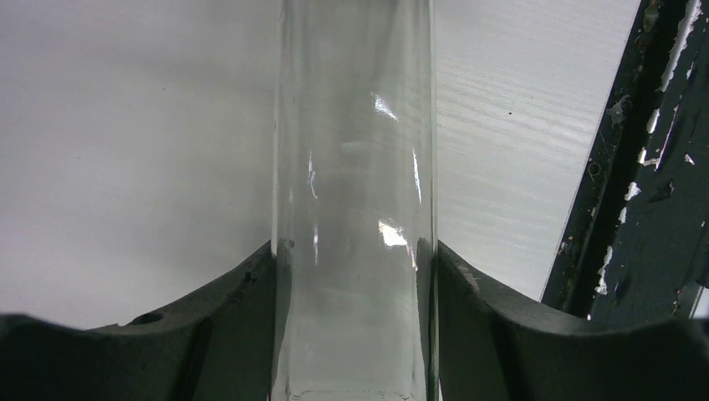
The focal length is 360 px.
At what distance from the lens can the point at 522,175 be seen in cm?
17.6

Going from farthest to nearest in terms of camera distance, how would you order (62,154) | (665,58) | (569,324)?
(62,154)
(665,58)
(569,324)

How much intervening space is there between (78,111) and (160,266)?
9.0 cm

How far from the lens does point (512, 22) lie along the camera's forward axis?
16.9 centimetres

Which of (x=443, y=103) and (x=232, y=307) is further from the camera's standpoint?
(x=443, y=103)

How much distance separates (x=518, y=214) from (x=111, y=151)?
0.690ft

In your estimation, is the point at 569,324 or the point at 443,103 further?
the point at 443,103

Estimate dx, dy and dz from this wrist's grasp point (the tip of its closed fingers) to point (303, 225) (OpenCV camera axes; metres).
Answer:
(-0.026, -0.006, 0.032)

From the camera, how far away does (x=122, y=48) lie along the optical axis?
18.0cm

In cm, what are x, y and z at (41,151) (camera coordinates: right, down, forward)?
(-16.8, -2.6, 18.8)

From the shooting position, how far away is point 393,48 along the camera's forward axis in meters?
0.171

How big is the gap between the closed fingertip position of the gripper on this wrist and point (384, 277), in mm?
43

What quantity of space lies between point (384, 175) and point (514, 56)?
0.275ft

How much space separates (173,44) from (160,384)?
0.174 metres

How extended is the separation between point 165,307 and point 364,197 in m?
0.108

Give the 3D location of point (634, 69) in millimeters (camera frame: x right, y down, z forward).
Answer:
(130, -63, 170)

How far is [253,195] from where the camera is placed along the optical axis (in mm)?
184

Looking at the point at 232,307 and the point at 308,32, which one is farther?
the point at 308,32

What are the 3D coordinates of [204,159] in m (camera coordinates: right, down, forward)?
(-0.079, -0.021, 0.183)

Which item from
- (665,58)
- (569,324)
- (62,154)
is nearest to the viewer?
(569,324)

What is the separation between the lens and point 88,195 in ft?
0.620

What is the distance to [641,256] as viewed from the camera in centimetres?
17.6

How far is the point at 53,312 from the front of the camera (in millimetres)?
197

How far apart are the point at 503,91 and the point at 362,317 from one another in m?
0.132

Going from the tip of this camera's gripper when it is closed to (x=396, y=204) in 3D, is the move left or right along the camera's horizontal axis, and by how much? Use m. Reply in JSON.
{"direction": "right", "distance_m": 0.020}

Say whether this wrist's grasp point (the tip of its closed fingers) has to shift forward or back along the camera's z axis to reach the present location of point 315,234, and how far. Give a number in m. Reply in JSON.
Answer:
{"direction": "forward", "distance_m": 0.032}

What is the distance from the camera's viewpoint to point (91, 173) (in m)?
0.188
